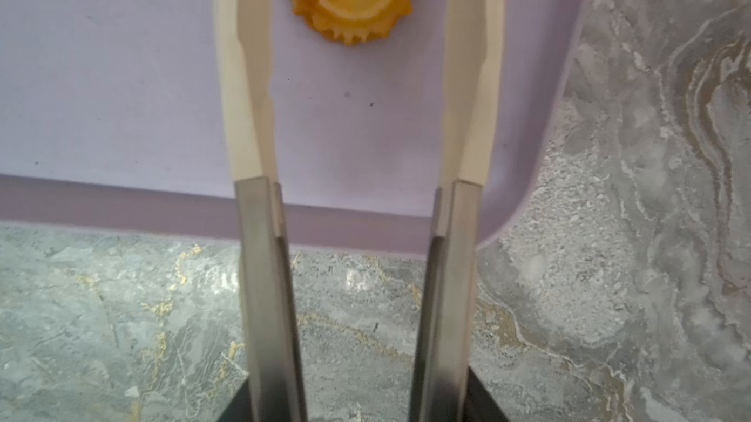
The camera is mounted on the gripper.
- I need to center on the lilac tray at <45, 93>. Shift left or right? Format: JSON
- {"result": "left"}
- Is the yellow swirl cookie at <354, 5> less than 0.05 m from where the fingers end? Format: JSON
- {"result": false}
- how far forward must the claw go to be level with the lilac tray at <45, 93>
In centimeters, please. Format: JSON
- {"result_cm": 5.2}
